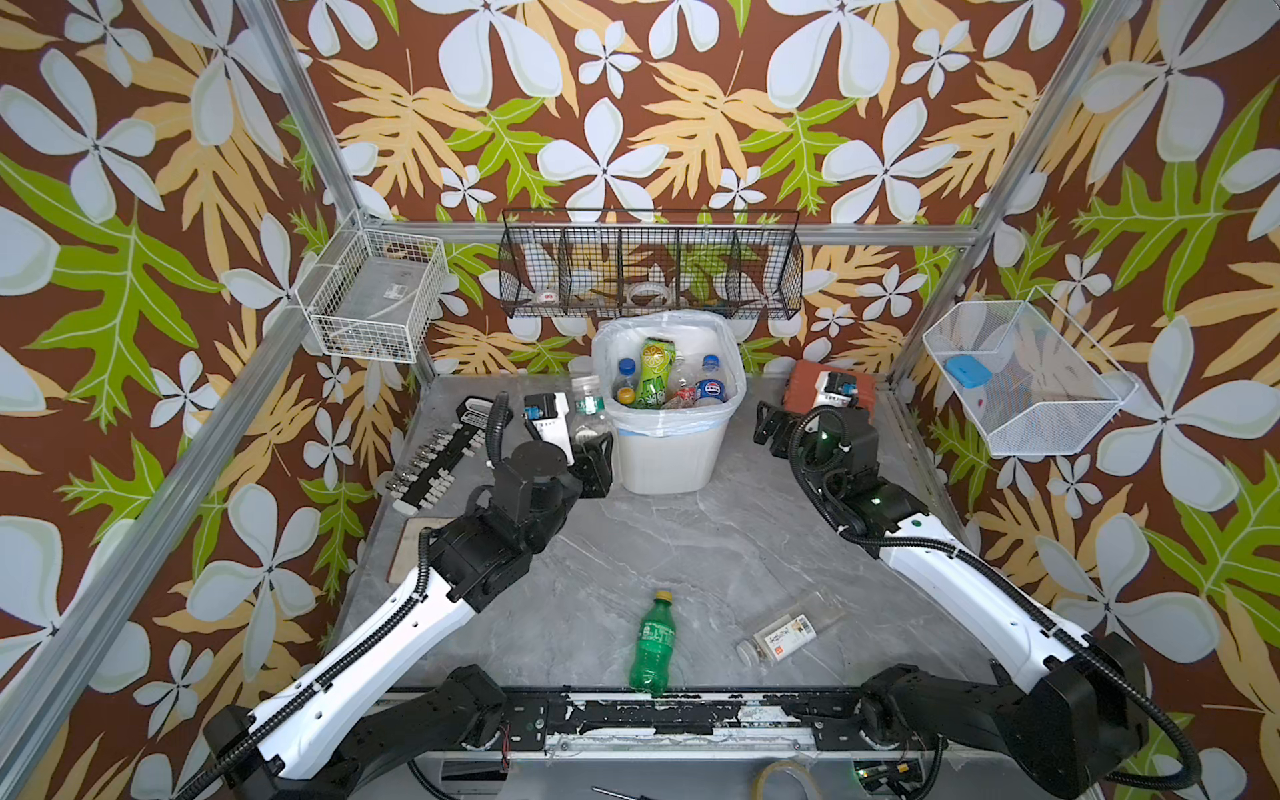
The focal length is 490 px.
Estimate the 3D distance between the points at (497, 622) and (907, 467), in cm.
89.8
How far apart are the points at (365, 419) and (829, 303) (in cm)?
102.3
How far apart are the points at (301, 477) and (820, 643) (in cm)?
90.7
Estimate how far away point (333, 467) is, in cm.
88.6
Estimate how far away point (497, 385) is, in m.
1.228
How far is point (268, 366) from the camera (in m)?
0.676
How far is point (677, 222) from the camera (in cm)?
93.6
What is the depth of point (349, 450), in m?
0.932
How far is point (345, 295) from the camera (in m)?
0.861
